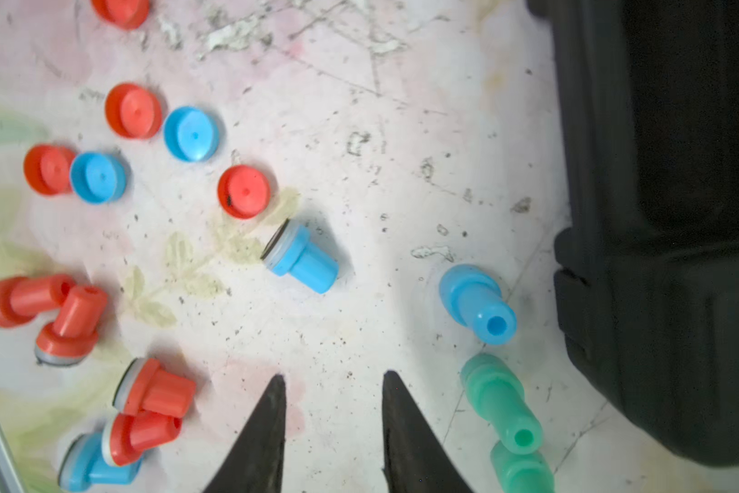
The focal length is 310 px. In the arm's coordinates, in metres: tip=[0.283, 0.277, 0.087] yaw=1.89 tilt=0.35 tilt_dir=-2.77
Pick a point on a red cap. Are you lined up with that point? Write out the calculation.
Red cap: at (245, 190)
Spot straight below the gripper: (335, 300)
Offset right in the image ≈ -0.048 m
Offset up in the image ≈ 0.056 m
Image right, in the arm's axes = (cos(yaw), sin(yaw)) = (cos(1.89), sin(1.89)) = (-0.314, 0.949)
Image up, in the arm's axes = (-sin(yaw), cos(yaw)) = (-0.949, -0.314)
Move = offset right · image right + offset up · image up = -0.048 · (-0.314, 0.949) + 0.056 · (-0.949, -0.314) = (-0.038, -0.063) m
Goal = tip + move = (0.283, 0.277) + (-0.038, -0.063) = (0.245, 0.214) m
Length of the move = √((-0.038)² + (-0.063)²) = 0.074 m
Lined up (within 0.02 m)? 0.074 ≥ 0.02, so no
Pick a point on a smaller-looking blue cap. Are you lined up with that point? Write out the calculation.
Smaller-looking blue cap: at (190, 127)
Spot straight below the gripper: (335, 300)
Offset right in the image ≈ -0.077 m
Offset up in the image ≈ 0.086 m
Image right, in the arm's axes = (cos(yaw), sin(yaw)) = (cos(1.89), sin(1.89)) = (-0.314, 0.949)
Image up, in the arm's axes = (-sin(yaw), cos(yaw)) = (-0.949, -0.314)
Move = offset right · image right + offset up · image up = -0.077 · (-0.314, 0.949) + 0.086 · (-0.949, -0.314) = (-0.057, -0.100) m
Goal = tip + move = (0.283, 0.277) + (-0.057, -0.100) = (0.226, 0.177) m
Length of the move = √((-0.057)² + (-0.100)²) = 0.115 m
Lined up (within 0.02 m)? 0.115 ≥ 0.02, so no
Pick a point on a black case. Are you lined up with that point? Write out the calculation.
Black case: at (657, 19)
Spot straight below the gripper: (335, 300)
Offset right in the image ≈ 0.125 m
Offset up in the image ≈ 0.120 m
Image right, in the arm's axes = (cos(yaw), sin(yaw)) = (cos(1.89), sin(1.89)) = (-0.314, 0.949)
Image up, in the arm's axes = (-sin(yaw), cos(yaw)) = (-0.949, -0.314)
Move = offset right · image right + offset up · image up = 0.125 · (-0.314, 0.949) + 0.120 · (-0.949, -0.314) = (-0.153, 0.081) m
Goal = tip + move = (0.283, 0.277) + (-0.153, 0.081) = (0.130, 0.358) m
Length of the move = √((-0.153)² + 0.081²) = 0.173 m
Lined up (within 0.02 m)? 0.173 ≥ 0.02, so no
